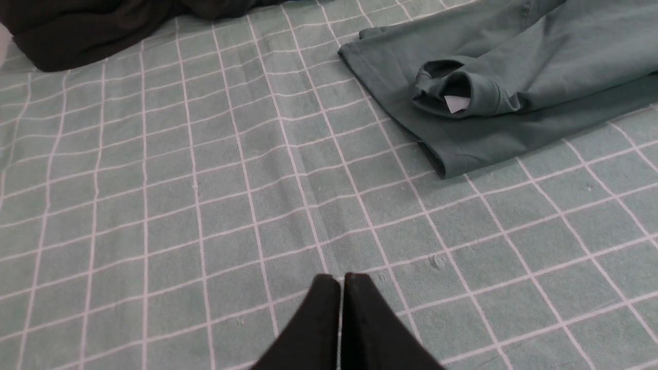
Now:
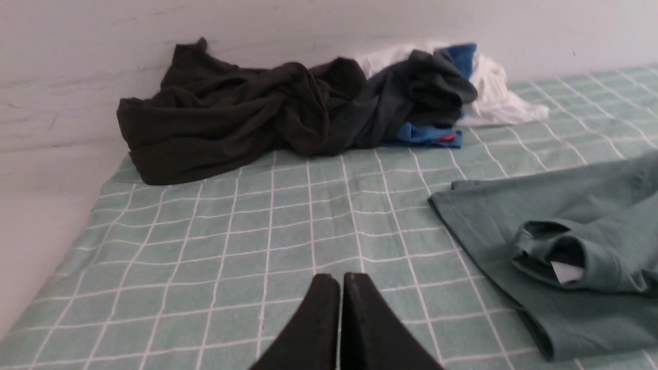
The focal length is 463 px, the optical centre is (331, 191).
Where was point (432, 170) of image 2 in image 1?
[340, 21]
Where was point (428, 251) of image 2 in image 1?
[341, 103]
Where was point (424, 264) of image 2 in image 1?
[338, 115]
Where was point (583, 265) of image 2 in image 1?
[469, 95]
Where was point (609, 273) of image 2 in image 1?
[490, 99]
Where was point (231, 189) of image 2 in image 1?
[136, 65]
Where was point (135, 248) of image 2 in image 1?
[51, 140]
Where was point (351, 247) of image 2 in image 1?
[270, 110]
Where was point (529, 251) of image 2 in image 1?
[427, 89]
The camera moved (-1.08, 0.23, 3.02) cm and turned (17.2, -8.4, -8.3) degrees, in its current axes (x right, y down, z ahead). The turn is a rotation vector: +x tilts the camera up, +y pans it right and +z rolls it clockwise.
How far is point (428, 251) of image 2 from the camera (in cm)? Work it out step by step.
Match in image 1: (341, 103)
Lens distortion: small
Corrected for the turn = (341, 103) rotated by (-17.2, 8.4, 8.3) degrees = (412, 250)
Parallax in x = 412 - 428 = -16 px
Pixels from centre = 412 - 331 = 81 px
Depth = (focal length * move right - pixels from centre * move ahead) / parallax = (463 * (-1.08) - 81 * 3.02) / (-16) = (-500.04 - 244.62) / (-16) = -744.66 / (-16) = 46.5 cm
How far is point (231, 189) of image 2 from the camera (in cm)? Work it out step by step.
Match in image 1: (136, 65)
Lens distortion: small
Corrected for the turn = (136, 65) rotated by (-17.2, 8.4, 8.3) degrees = (227, 189)
Parallax in x = 227 - 231 = -4 px, too small to triangulate
Depth by eye: about 60.8 cm
